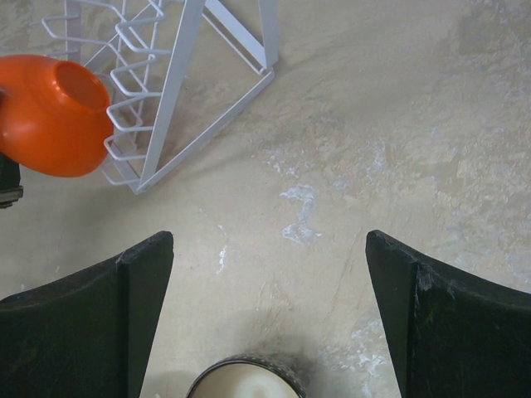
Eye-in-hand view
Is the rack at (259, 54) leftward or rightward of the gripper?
Left
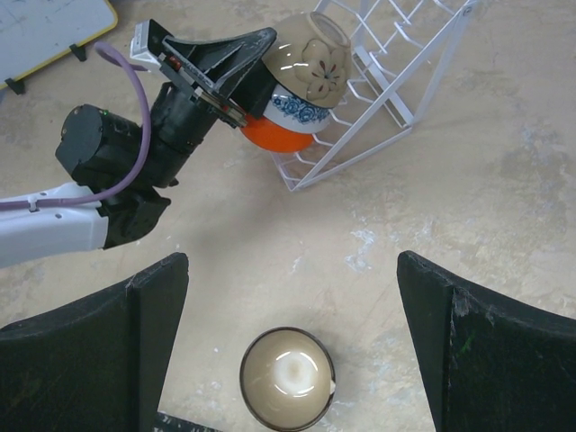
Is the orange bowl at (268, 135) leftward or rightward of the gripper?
Left
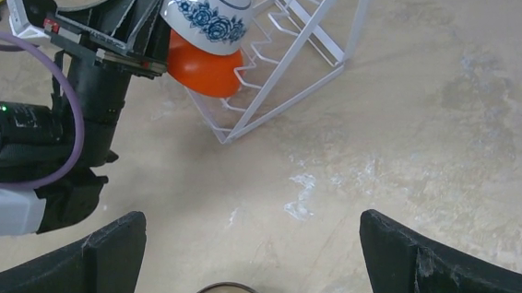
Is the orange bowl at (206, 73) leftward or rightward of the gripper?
Left
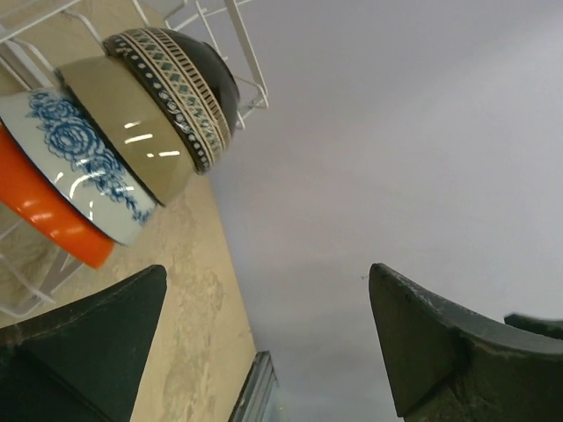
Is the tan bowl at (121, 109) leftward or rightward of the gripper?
Left
